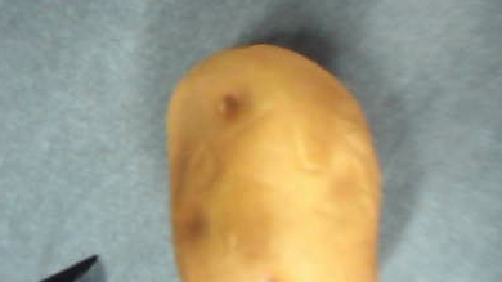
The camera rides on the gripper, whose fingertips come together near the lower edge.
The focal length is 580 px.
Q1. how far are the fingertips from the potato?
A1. Approx. 2.8 cm

